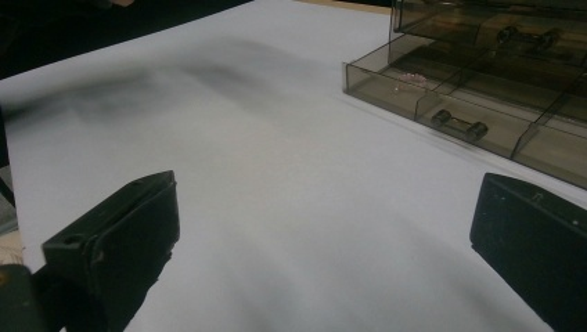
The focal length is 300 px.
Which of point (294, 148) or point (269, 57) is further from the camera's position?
point (269, 57)

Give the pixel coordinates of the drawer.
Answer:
(445, 90)

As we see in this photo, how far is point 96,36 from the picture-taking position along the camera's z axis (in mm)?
523

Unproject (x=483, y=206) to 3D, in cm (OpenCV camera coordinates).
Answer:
(5.6, 1.2, 8.8)

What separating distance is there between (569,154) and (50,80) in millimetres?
580

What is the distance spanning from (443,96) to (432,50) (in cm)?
9.6

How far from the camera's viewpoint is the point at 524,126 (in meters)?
0.180

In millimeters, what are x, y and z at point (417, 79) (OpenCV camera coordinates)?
(121, -84, 289)

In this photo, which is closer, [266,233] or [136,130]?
[266,233]

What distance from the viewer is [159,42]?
496 mm

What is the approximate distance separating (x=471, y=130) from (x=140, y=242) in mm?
208

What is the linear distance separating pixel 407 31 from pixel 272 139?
0.165 metres

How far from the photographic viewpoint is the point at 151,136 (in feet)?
0.921

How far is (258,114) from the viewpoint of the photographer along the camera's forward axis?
28.4 cm

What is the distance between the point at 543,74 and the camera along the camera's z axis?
219 mm

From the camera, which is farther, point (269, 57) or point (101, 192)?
point (269, 57)

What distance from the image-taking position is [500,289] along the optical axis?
138 millimetres

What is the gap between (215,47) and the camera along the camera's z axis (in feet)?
1.447
